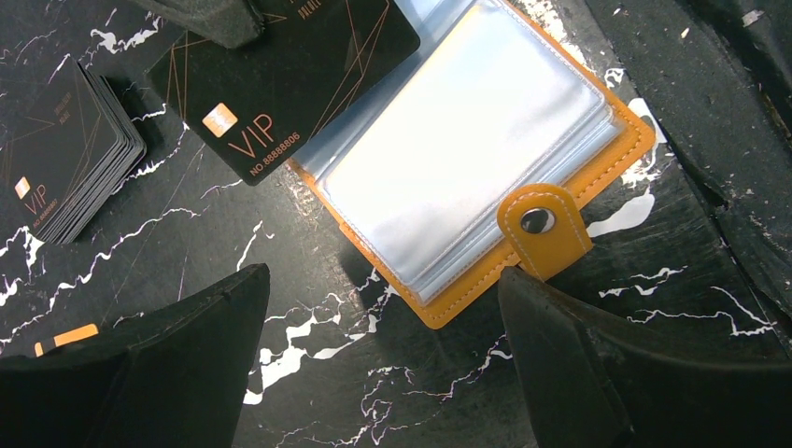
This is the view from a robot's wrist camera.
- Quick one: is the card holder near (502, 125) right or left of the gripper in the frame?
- Right
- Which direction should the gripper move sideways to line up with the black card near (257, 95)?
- Left
